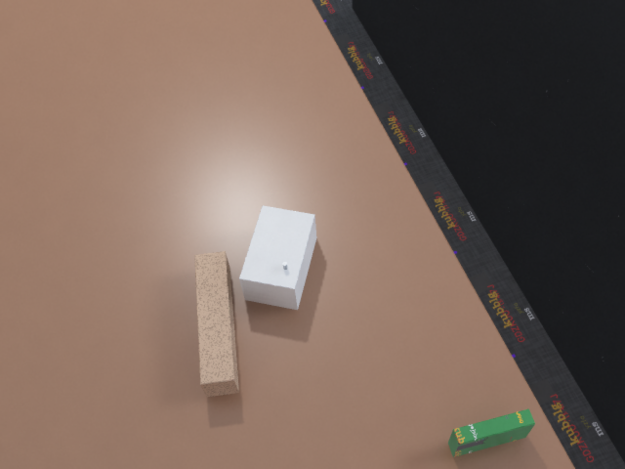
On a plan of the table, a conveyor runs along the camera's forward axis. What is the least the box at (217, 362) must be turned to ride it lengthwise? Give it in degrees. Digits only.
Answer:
3
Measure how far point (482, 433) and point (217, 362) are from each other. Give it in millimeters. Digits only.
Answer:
232
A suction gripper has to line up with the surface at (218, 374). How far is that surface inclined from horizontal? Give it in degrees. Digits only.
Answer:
0
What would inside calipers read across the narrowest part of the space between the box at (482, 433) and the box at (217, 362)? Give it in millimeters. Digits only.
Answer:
189
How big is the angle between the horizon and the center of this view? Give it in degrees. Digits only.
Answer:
59
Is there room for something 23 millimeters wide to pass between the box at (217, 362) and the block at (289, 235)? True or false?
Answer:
false
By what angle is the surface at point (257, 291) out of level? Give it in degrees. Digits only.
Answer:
90
